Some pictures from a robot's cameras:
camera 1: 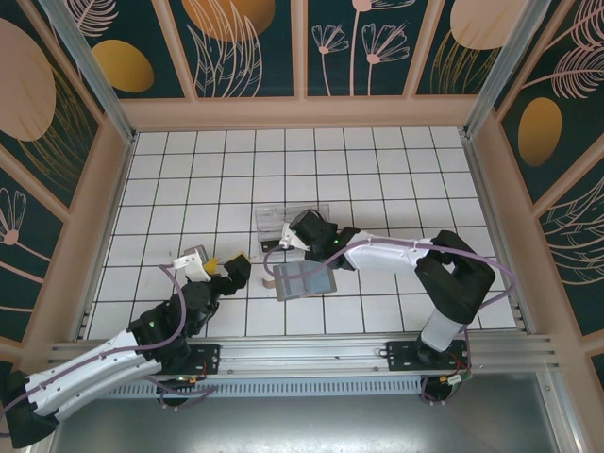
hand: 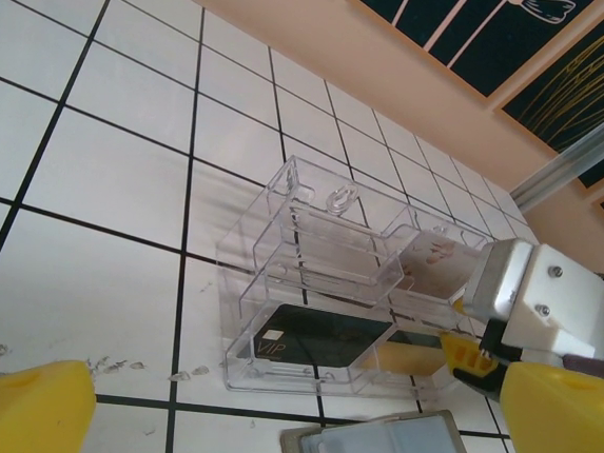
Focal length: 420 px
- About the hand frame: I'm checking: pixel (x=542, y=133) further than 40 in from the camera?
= nope
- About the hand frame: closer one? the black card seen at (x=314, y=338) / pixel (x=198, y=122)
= black card seen at (x=314, y=338)
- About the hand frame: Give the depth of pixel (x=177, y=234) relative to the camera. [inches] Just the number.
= 11.1
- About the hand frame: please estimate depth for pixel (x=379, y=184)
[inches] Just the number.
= 20.6
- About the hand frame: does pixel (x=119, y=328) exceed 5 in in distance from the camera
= yep
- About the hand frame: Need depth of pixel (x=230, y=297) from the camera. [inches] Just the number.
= 10.9
